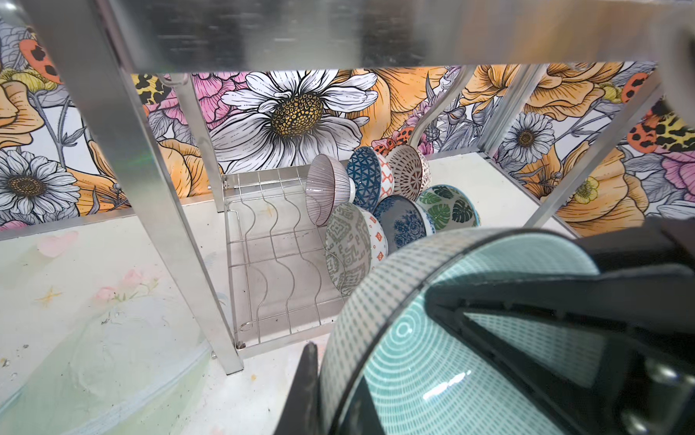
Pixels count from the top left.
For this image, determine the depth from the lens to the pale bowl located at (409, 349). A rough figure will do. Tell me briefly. Its depth is about 128 millimetres.
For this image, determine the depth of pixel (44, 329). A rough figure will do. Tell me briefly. About 312 millimetres.
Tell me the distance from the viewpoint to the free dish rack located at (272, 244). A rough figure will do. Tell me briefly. Maybe 399 millimetres.
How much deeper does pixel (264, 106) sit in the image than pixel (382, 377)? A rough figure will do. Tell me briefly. That's about 332 millimetres.
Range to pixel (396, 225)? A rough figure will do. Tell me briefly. About 433 millimetres.
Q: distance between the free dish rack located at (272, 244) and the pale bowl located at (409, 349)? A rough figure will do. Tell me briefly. It's about 308 millimetres.
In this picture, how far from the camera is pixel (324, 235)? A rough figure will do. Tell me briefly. 425 millimetres, roughly.
